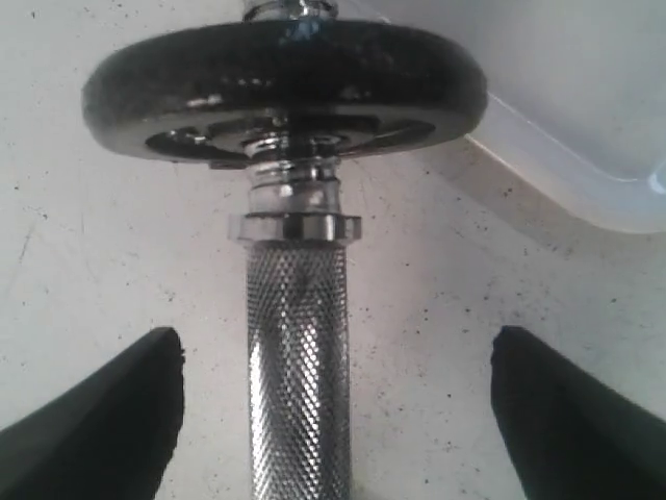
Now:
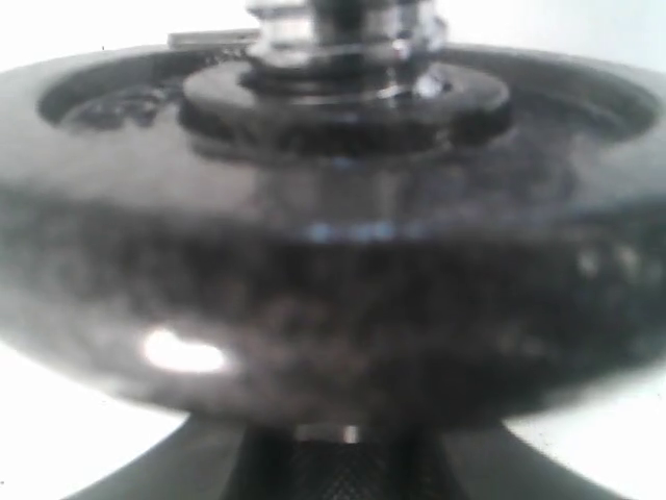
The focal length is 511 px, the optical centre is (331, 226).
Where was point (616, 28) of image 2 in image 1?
out of view
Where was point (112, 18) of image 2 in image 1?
out of view
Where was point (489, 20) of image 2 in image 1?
out of view
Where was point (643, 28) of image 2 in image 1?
out of view
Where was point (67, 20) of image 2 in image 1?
out of view
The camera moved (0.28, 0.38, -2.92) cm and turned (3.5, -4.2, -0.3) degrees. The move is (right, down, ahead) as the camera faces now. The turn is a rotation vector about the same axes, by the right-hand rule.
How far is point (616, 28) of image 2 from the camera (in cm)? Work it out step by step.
Same point in image 1: out of view, so can't triangulate
Estimated depth ~ 19.3 cm
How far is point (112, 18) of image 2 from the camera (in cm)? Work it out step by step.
Same point in image 1: out of view, so can't triangulate
Estimated depth ~ 21.9 cm
